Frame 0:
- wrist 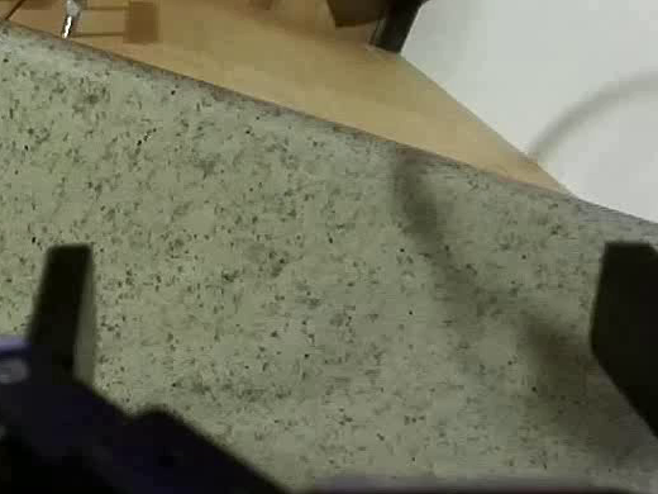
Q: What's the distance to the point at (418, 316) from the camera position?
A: 563 millimeters
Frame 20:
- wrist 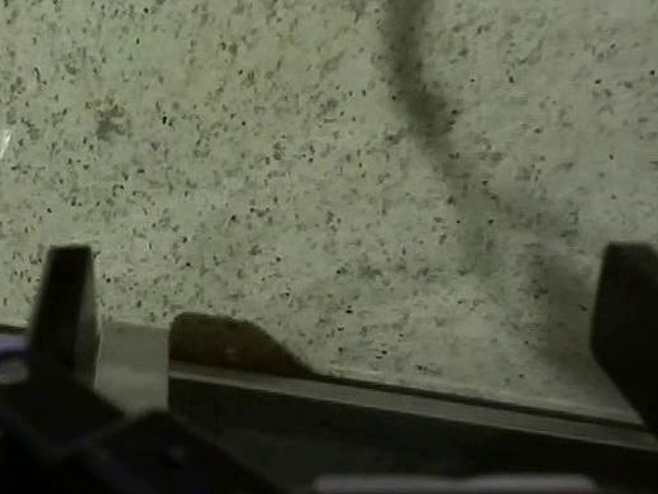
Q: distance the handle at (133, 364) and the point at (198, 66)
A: 143 millimeters
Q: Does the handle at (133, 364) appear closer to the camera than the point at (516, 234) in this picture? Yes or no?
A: yes
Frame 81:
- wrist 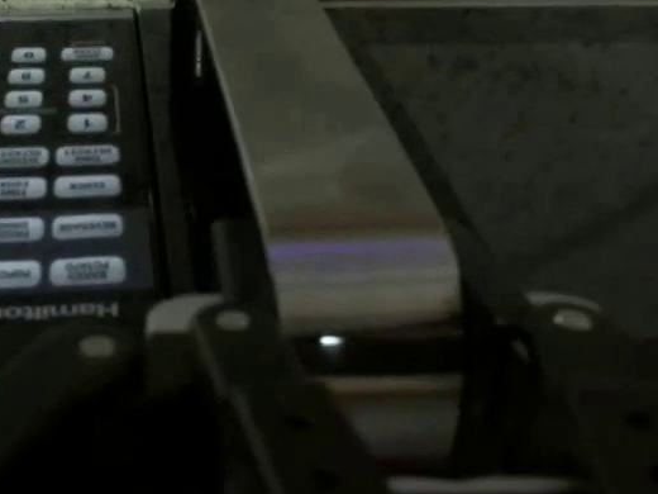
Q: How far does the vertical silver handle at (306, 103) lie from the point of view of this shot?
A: 183 millimeters
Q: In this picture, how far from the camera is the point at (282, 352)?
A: 122 millimeters
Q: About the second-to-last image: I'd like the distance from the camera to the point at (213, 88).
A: 433 millimeters
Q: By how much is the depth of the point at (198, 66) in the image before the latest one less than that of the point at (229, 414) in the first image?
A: 135 millimeters
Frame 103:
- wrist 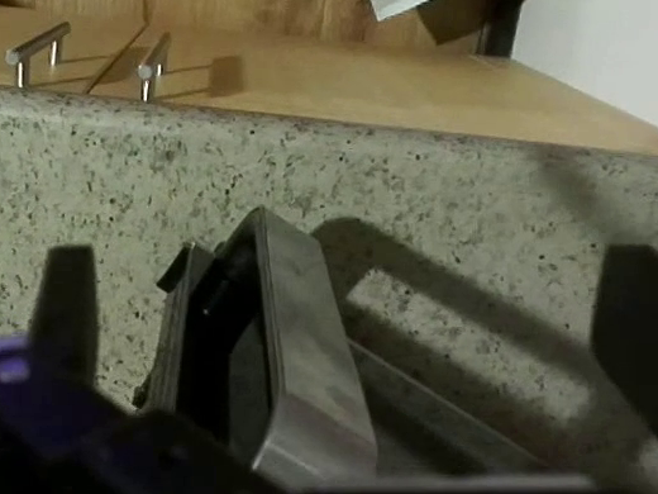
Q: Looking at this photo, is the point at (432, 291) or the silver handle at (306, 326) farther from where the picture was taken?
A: the point at (432, 291)
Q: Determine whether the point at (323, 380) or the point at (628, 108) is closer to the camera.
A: the point at (323, 380)
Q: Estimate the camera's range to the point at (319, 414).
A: 249 millimeters
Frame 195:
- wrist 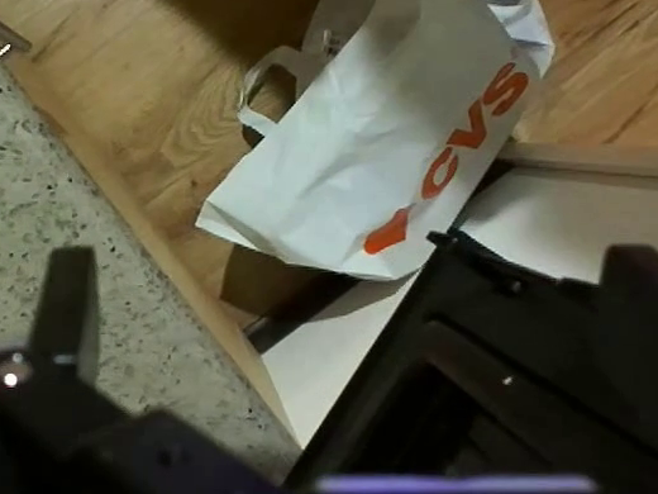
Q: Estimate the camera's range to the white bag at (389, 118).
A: 947 millimeters
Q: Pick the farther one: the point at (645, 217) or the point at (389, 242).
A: the point at (389, 242)
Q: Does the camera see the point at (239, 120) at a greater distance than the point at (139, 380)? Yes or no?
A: yes
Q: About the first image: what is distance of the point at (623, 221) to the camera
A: 574 millimeters
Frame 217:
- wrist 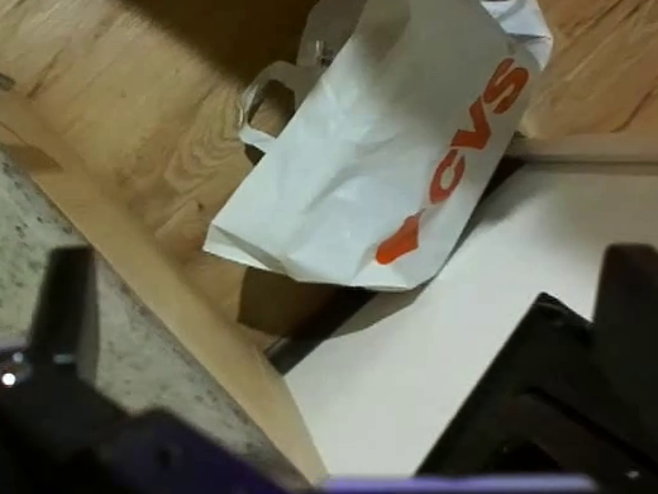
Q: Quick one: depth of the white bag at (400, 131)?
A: 937 millimeters
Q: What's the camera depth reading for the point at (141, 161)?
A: 1162 millimeters
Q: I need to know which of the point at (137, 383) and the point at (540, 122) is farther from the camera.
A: the point at (540, 122)
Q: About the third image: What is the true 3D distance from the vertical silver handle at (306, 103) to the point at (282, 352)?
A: 73 millimeters
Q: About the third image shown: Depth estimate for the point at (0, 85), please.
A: 258 millimeters
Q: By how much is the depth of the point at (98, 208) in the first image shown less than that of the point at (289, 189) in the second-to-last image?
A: 465 millimeters
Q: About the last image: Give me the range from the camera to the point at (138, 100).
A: 1154 millimeters
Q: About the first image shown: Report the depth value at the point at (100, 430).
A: 96 millimeters
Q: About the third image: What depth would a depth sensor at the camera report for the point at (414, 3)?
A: 336 millimeters
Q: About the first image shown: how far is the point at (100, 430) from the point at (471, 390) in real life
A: 511 millimeters
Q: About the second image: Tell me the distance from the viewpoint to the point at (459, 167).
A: 474 millimeters
